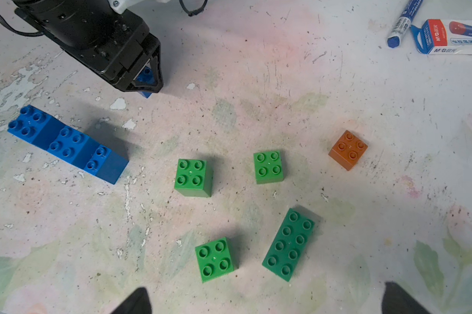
If only the left half of the picture were kept, would the orange brick at pixel 348,150 be cropped out?
yes

Would lifting the orange brick at pixel 348,150 straight up in the picture leave it on the right side of the image?
yes

